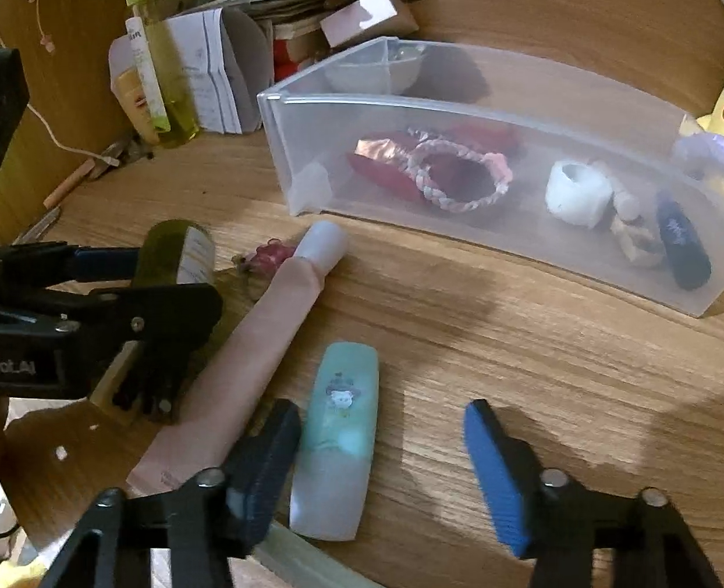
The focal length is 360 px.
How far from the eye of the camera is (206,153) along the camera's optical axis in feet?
0.990

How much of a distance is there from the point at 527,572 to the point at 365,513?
0.198 feet

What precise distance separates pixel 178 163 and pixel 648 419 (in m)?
0.394

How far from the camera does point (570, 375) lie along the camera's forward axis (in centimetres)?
12.9

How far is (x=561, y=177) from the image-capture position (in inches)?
5.05

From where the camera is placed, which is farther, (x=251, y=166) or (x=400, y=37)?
(x=400, y=37)

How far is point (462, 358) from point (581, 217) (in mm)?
84

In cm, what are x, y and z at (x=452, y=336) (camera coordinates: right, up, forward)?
(3.8, -1.8, 14.8)

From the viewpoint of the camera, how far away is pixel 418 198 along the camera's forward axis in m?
0.174

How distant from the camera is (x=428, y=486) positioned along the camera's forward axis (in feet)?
0.358

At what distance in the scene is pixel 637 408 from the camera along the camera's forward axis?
0.372 feet

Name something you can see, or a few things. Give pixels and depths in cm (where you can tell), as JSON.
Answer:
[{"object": "pink tube", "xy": [246, 358], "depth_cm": 13.3}, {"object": "teal tube", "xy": [339, 434], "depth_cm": 11.0}, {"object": "clear plastic bin", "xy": [502, 108]}]

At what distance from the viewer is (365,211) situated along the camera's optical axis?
196 millimetres

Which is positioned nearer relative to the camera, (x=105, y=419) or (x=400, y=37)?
(x=105, y=419)

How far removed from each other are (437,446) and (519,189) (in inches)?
4.42

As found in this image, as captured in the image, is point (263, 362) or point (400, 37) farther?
point (400, 37)

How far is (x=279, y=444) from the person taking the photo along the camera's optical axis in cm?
9.1

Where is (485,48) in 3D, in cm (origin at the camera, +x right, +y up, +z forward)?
(9.0, 19.0, 21.7)
